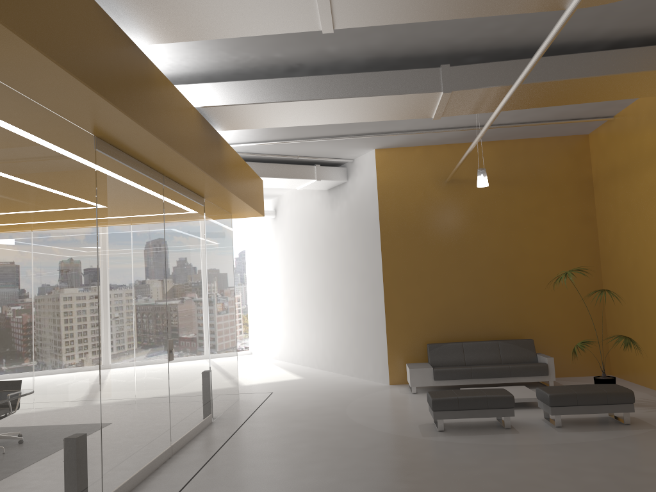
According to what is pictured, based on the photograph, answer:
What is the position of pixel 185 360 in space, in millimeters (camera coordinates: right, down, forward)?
(-1815, 1465, 7235)

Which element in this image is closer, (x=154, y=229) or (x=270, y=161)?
(x=154, y=229)

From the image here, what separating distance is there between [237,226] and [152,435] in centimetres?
1236

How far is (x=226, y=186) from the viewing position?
7.86 meters

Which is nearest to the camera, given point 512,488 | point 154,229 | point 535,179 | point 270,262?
point 512,488

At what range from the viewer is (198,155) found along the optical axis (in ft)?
21.5

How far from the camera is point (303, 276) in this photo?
1415cm

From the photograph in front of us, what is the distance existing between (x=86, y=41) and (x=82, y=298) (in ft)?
6.67

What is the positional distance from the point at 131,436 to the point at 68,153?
2744 millimetres

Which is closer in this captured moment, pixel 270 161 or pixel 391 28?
pixel 391 28

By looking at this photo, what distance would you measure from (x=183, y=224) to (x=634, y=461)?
227 inches

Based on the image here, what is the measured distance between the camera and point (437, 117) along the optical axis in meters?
7.47

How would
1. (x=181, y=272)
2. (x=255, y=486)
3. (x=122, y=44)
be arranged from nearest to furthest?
(x=122, y=44) < (x=255, y=486) < (x=181, y=272)

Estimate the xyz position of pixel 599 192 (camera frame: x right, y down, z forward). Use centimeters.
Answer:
(497, -98, 1039)

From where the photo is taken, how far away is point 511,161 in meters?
10.8

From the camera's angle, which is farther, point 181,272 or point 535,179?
point 535,179

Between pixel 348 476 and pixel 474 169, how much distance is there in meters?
7.02

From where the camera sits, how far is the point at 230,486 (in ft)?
17.6

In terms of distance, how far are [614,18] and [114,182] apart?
17.8ft

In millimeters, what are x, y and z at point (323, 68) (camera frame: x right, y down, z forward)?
(-51, -2166, 6947)

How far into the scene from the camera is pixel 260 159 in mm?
11361

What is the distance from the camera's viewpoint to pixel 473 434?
22.3 ft

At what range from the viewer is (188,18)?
474 centimetres
